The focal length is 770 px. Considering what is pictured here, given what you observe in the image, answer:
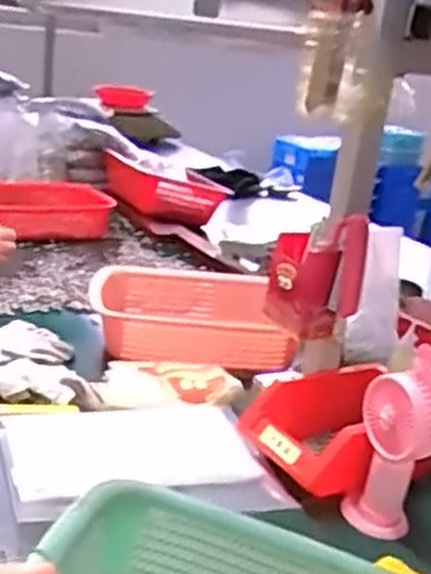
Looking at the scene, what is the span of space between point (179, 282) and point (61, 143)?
0.825 m

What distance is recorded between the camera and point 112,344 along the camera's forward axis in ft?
3.235

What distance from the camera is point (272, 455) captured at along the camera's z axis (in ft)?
2.508

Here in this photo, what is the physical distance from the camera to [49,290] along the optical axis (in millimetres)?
1215

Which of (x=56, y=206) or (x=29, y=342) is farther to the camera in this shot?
(x=56, y=206)

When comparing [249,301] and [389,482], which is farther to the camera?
[249,301]

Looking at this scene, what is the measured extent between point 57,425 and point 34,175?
3.764 feet

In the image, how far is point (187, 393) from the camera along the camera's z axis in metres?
0.893

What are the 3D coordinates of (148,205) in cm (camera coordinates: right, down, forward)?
(-14.8, -17.9, 170.7)

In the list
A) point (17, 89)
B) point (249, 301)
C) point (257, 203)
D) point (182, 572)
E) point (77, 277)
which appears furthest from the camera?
point (17, 89)

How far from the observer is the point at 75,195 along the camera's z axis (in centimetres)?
157.6

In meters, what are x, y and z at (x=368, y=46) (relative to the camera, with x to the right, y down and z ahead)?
(0.145, -0.228, 0.749)

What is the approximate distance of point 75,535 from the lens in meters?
0.473

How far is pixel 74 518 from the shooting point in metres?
0.471

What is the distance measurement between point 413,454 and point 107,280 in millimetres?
584

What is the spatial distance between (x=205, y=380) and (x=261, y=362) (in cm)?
11.2

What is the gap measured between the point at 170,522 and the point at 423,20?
20.97 inches

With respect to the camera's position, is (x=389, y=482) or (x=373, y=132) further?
(x=373, y=132)

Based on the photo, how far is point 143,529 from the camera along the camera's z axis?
51.8 cm

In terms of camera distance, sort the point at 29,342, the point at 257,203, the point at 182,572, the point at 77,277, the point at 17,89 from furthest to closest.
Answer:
the point at 17,89 → the point at 257,203 → the point at 77,277 → the point at 29,342 → the point at 182,572

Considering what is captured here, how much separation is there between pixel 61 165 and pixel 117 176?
0.455 ft

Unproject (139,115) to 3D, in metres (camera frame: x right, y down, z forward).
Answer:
(-0.280, -0.624, 2.840)

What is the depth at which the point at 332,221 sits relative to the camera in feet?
2.600
